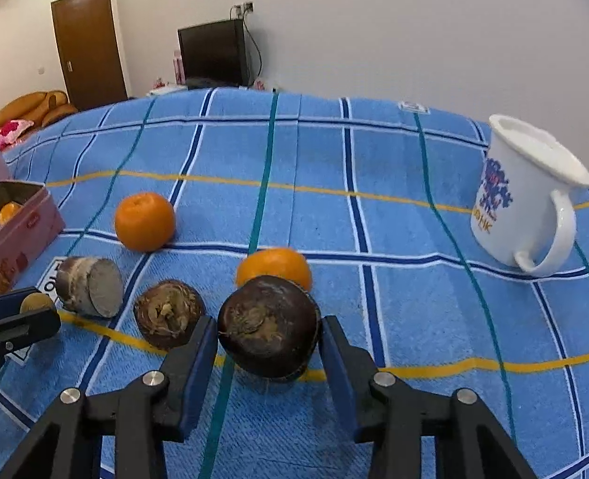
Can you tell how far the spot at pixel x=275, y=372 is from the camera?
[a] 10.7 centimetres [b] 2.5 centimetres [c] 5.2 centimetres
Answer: a
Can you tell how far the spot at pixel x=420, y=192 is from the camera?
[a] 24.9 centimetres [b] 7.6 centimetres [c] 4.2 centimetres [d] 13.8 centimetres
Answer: a
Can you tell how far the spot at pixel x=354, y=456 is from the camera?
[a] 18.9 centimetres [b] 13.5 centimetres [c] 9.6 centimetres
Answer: c
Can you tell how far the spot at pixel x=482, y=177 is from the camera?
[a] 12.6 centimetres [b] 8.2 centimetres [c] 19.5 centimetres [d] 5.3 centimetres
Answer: c
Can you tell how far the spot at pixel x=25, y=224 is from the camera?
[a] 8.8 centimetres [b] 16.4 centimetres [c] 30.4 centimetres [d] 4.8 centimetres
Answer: b
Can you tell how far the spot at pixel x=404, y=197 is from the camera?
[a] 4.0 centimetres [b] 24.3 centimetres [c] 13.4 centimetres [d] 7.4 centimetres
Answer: b
